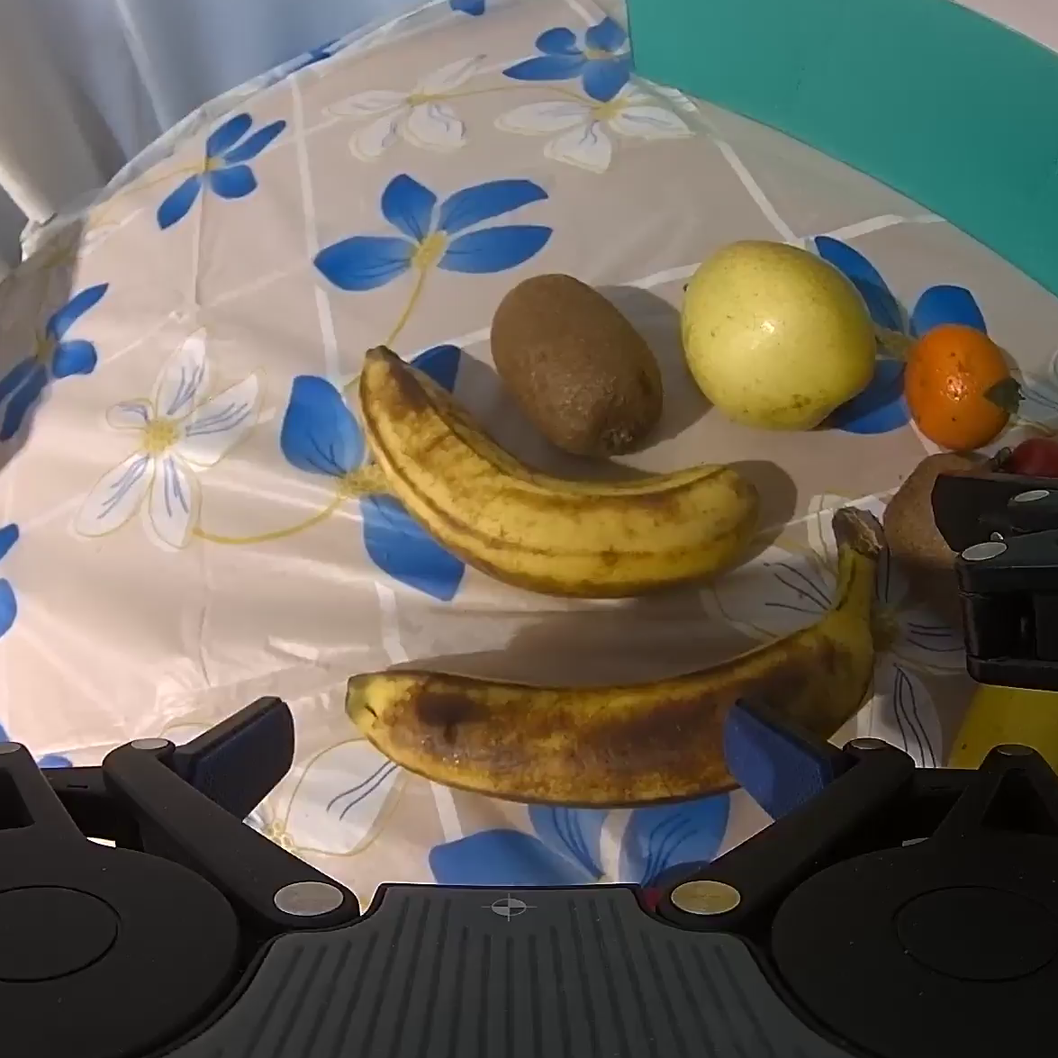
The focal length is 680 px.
> Starting above the kiwi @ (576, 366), does the gripper need to move right in the image to reach the yellow fruit @ (776, 330)?
yes
> If I put my fingers on the right side of the kiwi, from the camera's view, are they between the kiwi and the yellow fruit @ (776, 330)?
yes
